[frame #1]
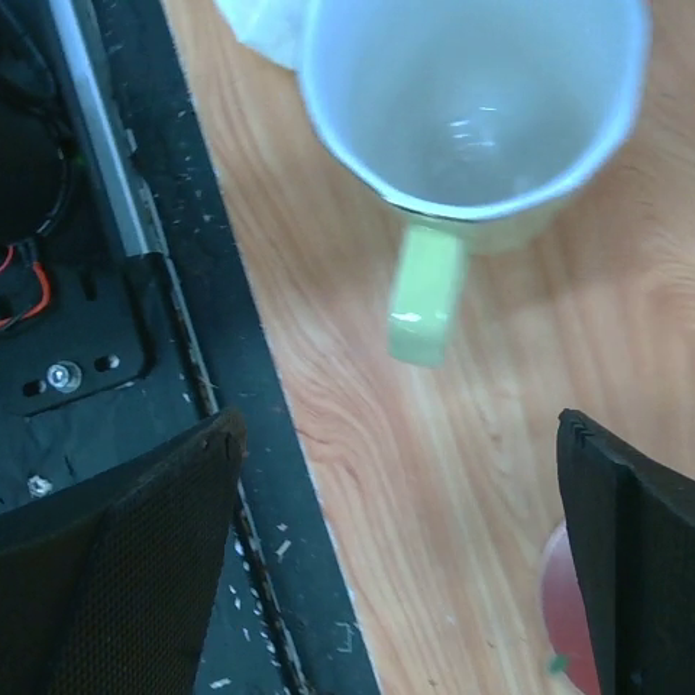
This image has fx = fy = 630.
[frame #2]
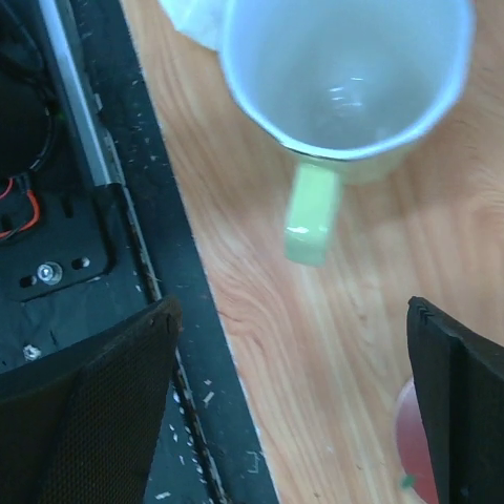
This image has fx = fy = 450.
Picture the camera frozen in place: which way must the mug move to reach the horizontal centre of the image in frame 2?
left
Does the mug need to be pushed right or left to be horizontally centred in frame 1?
left
